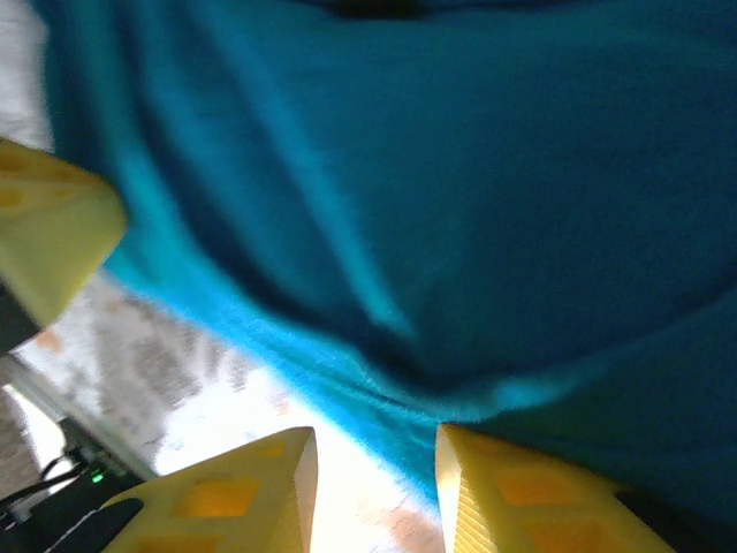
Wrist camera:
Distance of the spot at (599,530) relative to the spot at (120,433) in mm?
407
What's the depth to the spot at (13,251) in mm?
107
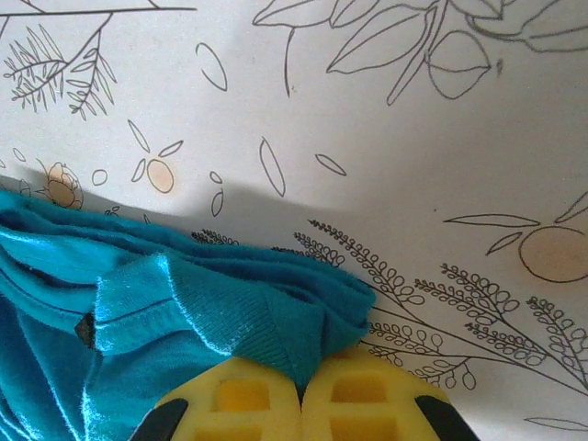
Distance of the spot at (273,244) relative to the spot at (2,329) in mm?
127
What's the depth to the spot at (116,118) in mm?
94
